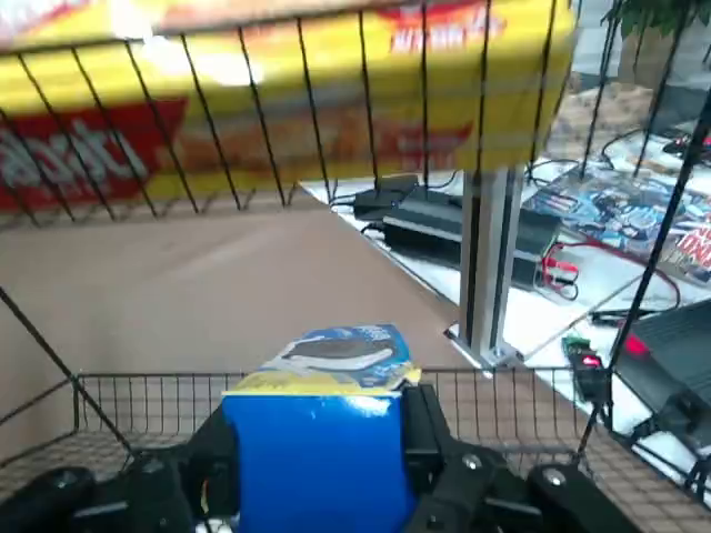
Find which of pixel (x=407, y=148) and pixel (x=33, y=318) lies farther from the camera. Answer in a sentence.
Between pixel (x=407, y=148) and pixel (x=33, y=318), the one lying at greater depth is pixel (x=33, y=318).
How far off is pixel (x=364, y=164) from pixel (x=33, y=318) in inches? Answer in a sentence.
distance from pixel (x=33, y=318) to pixel (x=364, y=164) is roughly 30.1 in
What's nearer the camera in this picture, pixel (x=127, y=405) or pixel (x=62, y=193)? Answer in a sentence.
Out of pixel (x=127, y=405) and pixel (x=62, y=193), closest to the camera is pixel (x=62, y=193).
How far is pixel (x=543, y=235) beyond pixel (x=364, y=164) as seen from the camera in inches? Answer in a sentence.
Taking pixel (x=364, y=164) as the reference, pixel (x=543, y=235) is farther away by 19.2 in.
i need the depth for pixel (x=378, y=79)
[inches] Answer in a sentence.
The scene depth at pixel (x=378, y=79) is 3.8 in.
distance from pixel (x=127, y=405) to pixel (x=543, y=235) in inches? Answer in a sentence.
The real-world distance between pixel (x=127, y=405) and pixel (x=543, y=235) is approximately 23.0 in.
